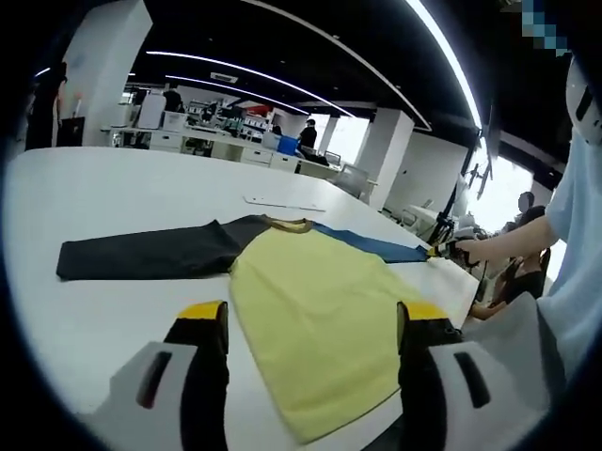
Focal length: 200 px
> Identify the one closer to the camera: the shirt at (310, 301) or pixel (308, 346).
pixel (308, 346)
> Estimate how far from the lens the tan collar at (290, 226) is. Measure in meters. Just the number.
0.468
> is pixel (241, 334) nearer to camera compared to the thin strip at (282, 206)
yes
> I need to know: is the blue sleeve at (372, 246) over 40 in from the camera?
no
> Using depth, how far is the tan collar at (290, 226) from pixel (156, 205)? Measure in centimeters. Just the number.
32.4
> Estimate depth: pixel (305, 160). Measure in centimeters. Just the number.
273.1
